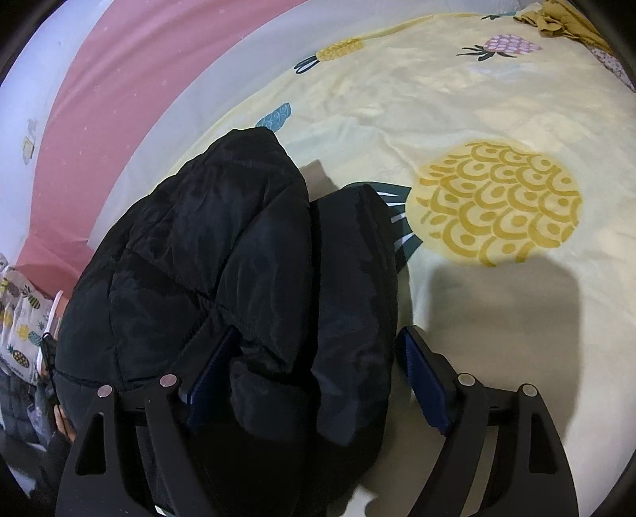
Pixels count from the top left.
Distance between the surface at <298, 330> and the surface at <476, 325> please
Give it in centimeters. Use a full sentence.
The real-world distance between the surface at <298, 330> and the surface at <476, 325> is approximately 7.6 cm.
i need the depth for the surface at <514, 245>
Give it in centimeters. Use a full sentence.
From the lens, the surface at <514, 245> is about 9.3 cm away.
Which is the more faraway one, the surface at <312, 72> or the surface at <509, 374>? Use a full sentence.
Comparing how far the surface at <312, 72> and the surface at <509, 374> are from the camera, the farther is the surface at <312, 72>.
